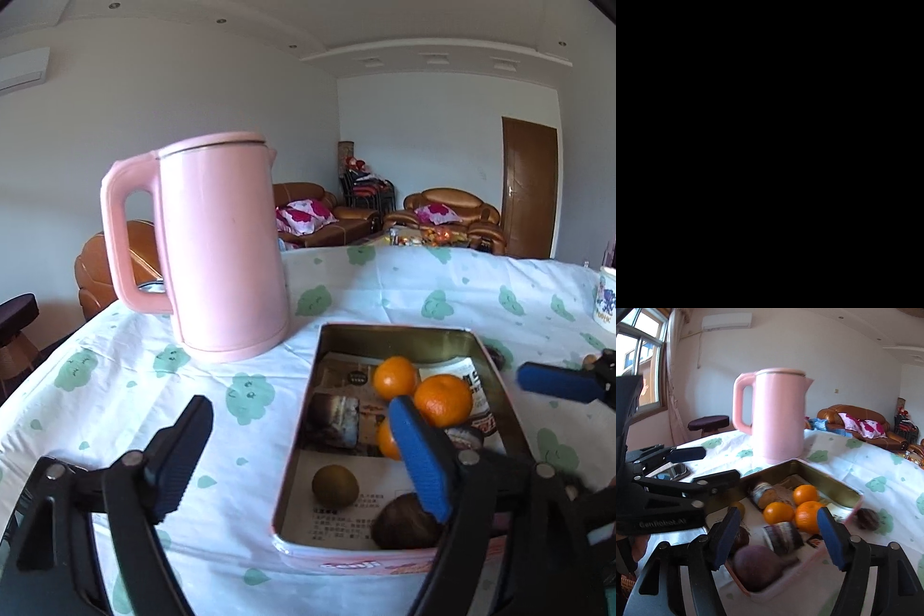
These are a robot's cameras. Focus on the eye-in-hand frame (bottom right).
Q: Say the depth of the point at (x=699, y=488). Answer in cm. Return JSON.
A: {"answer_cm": 10.0}
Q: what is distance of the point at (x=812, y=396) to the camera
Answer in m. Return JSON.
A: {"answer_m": 2.419}
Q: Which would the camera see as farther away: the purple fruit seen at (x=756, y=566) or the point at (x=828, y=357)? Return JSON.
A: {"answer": "point at (x=828, y=357)"}
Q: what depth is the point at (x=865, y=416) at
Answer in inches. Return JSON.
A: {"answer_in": 96.6}
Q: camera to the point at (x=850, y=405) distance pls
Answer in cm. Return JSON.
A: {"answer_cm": 260.3}
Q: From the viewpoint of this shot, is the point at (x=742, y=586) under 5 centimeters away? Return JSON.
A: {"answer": false}
